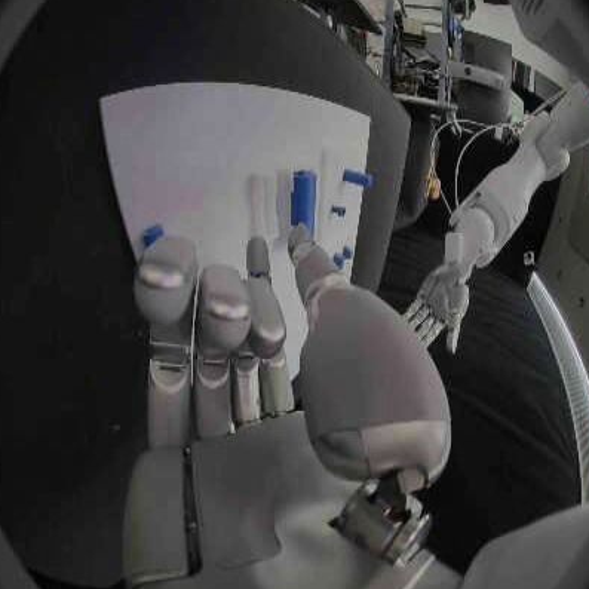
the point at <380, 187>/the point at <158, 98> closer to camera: The point at <158, 98>
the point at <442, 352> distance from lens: 1069 mm
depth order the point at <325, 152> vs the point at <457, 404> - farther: The point at <457, 404>
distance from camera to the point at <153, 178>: 111 mm
